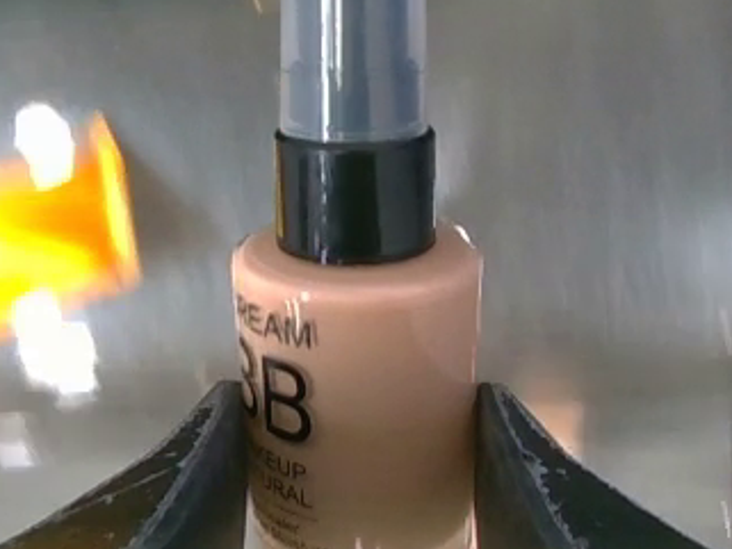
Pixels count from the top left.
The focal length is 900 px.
1. The surface at column 534, row 424 to the surface at column 429, row 388, how far? Reply in plain English.
The surface at column 429, row 388 lies at a distance from the surface at column 534, row 424 of about 0.015 m.
2. How far back from the lens is the surface at column 429, row 388? Reply in plain English.
Along the camera's viewing axis, the surface at column 429, row 388 is 0.123 m out.
3. whats closer to the camera the surface at column 548, row 17 or the surface at column 482, row 443
Reply in plain English.
Between the surface at column 548, row 17 and the surface at column 482, row 443, the one more in the foreground is the surface at column 482, row 443.
4. Please compare the surface at column 534, row 424 and the surface at column 669, row 406 and say which is nearer to the camera. Reply in plain English.
Between the surface at column 534, row 424 and the surface at column 669, row 406, the one that comes first in depth is the surface at column 534, row 424.
5. Can you tell how far the surface at column 712, row 128 is from the camera? Reply in plain English.
Measured from the camera, the surface at column 712, row 128 is 0.295 m away.
6. Find the distance between the surface at column 44, row 162 and the camera. Reply in plain English.
The surface at column 44, row 162 has a depth from the camera of 0.344 m.
7. If I drew a straight line from the surface at column 712, row 128 to the surface at column 482, row 443, how long would it be? Reply in plain English.
Going straight from the surface at column 712, row 128 to the surface at column 482, row 443 covers 0.211 m.
